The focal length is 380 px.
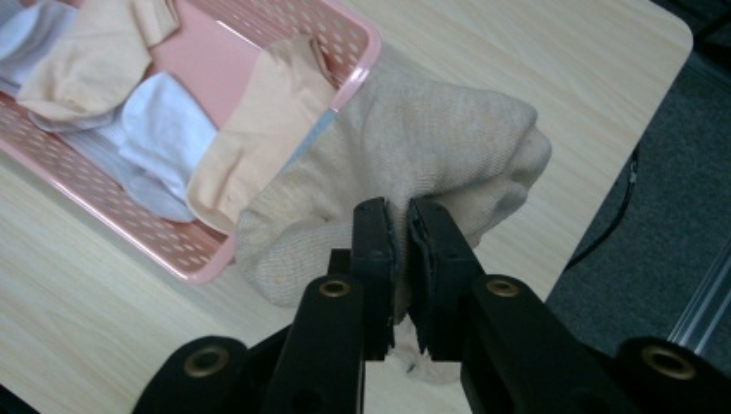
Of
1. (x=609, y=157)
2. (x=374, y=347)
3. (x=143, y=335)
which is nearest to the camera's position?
(x=374, y=347)

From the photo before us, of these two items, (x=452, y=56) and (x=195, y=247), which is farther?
(x=452, y=56)

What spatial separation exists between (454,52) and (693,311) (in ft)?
3.707

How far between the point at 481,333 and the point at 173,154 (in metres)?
0.313

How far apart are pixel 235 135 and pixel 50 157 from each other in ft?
0.426

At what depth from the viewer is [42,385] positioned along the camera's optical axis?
0.305 metres

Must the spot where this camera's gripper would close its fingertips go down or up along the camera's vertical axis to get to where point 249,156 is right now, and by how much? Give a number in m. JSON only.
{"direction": "up", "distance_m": 0.050}

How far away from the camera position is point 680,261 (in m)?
1.022

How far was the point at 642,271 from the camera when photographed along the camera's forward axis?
40.09 inches

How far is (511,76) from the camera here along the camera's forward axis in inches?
13.51

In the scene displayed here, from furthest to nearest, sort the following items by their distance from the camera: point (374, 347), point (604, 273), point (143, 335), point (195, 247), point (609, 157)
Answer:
point (604, 273)
point (609, 157)
point (143, 335)
point (195, 247)
point (374, 347)

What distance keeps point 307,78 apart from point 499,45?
18.0 cm

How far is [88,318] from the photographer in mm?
312

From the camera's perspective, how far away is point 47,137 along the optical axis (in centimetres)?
30.5

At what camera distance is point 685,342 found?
3.283ft

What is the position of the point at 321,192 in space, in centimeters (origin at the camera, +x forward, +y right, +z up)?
(14.7, -1.7, 0.6)

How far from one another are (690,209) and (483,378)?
1312 millimetres

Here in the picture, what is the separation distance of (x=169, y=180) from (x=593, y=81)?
0.385 m

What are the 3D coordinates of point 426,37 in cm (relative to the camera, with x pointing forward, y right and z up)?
(34.6, 5.7, 15.7)

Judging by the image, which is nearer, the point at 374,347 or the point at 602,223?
the point at 374,347

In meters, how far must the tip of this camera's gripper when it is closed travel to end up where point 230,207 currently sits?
0.237

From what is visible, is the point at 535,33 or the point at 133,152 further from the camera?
the point at 535,33

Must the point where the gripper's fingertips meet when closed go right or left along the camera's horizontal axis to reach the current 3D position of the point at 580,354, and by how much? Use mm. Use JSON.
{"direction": "right", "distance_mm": 22}

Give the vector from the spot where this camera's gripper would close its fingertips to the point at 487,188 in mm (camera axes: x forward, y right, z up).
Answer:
(2, 29, 12)

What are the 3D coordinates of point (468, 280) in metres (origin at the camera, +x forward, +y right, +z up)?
(0.075, 0.021, -0.015)

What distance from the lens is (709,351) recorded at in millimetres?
998

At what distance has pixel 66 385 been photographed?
30.6cm
